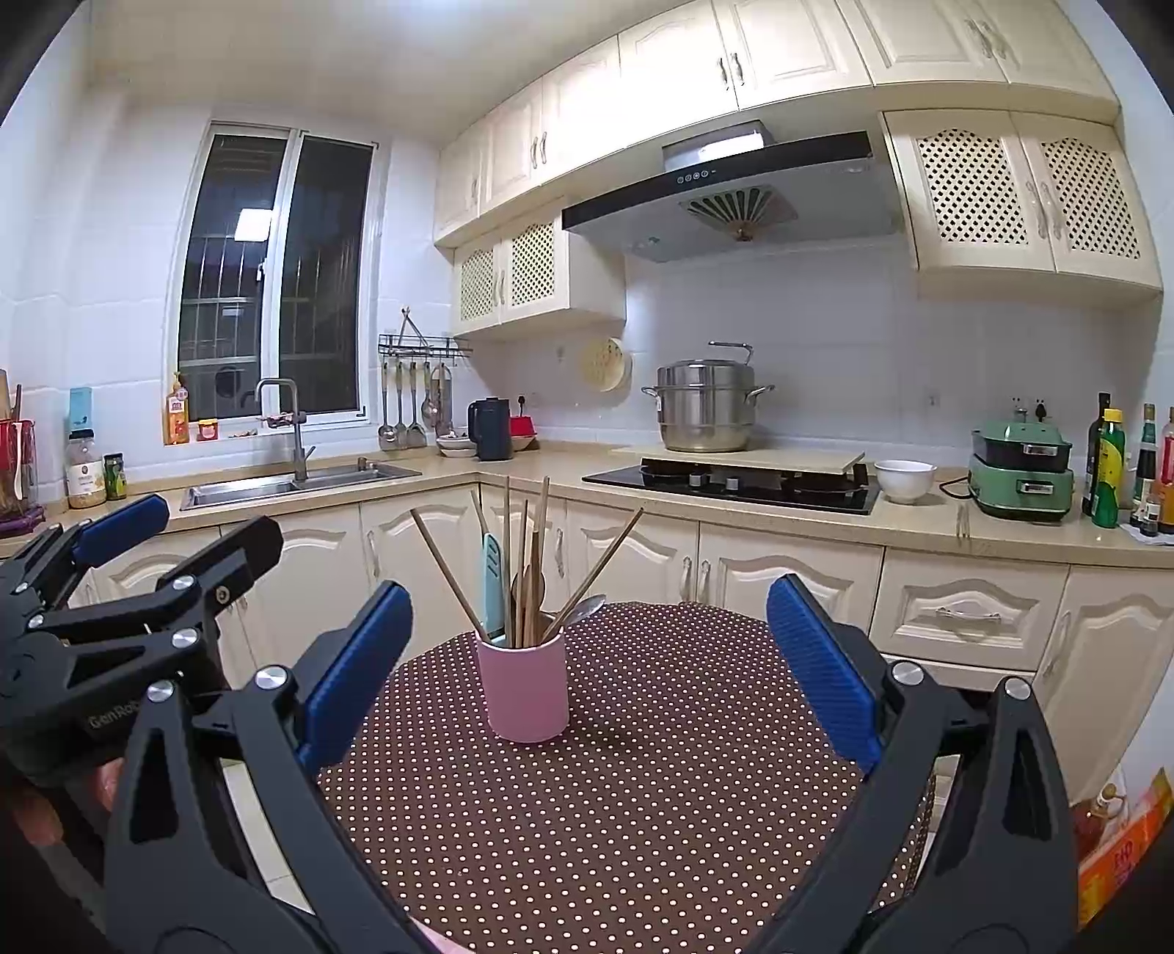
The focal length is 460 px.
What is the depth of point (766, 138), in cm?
91.2
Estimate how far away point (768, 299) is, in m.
1.316
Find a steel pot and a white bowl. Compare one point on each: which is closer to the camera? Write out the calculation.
Steel pot: at (706, 398), depth ≈ 113.4 cm
White bowl: at (907, 481), depth ≈ 78.4 cm
Comparison: 78.4 < 113.4
Closer to the camera: white bowl
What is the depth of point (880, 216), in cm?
91.6
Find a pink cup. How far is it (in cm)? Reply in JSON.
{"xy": [523, 684], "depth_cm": 35.3}
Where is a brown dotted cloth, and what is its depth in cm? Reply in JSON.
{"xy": [690, 789], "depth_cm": 29.0}
